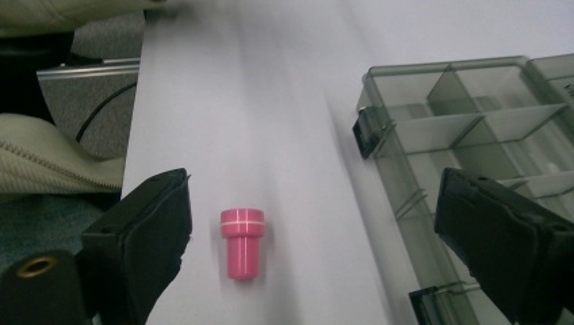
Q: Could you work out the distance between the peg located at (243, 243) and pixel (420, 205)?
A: around 98 millimetres
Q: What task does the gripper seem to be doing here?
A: It seems to be getting ready to pick up a small pink object from the table.
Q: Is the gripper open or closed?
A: The gripper is open, with its fingers spread apart.
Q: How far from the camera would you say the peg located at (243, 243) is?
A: around 162 millimetres
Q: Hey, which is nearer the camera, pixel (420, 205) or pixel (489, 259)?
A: pixel (489, 259)
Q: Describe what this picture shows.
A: A black gripper is held over a white table with a small pink two-part cylinder between its fingers and a clear grey divided container on the right, while part of a person in light-coloured clothing shows at the left.
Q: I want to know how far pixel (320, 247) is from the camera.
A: around 183 millimetres
